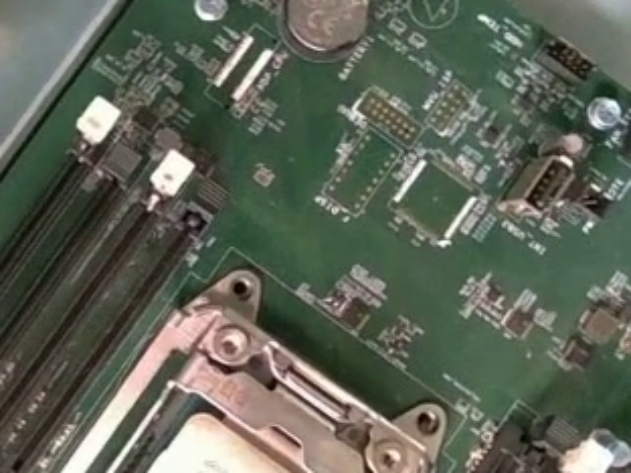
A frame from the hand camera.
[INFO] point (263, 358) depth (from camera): 19 cm
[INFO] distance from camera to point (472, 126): 21 cm
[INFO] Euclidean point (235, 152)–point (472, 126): 6 cm
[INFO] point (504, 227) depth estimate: 21 cm
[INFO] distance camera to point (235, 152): 20 cm
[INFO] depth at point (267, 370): 19 cm
